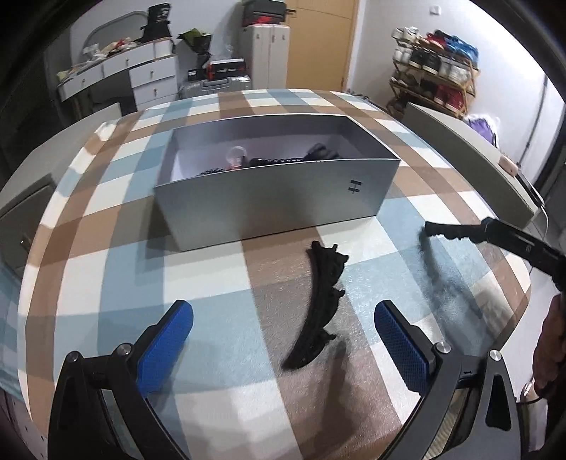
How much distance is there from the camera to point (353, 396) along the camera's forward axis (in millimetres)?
103

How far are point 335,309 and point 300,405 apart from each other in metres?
0.067

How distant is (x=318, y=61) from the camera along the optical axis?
5.440 feet

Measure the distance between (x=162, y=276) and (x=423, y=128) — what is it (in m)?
0.604

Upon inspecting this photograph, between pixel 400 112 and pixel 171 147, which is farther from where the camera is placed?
pixel 400 112

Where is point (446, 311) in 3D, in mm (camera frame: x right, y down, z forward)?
(137, 58, 138)

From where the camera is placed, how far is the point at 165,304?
13.2cm

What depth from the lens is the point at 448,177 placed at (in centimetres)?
27.6

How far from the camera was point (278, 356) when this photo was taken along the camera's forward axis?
0.388 feet

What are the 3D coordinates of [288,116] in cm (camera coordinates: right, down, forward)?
(0.5, -12.3, 19.0)

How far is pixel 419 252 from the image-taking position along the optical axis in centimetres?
17.4

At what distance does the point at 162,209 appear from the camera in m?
0.124

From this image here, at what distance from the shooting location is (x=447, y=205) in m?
0.226

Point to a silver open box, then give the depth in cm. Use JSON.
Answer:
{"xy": [276, 198], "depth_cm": 14.6}

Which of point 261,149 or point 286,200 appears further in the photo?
point 261,149

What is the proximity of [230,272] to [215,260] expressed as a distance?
16 millimetres

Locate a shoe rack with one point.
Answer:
[435,78]

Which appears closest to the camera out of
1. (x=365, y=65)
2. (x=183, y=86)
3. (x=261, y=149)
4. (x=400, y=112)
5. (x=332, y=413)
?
(x=332, y=413)

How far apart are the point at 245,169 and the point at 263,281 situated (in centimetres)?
7.6
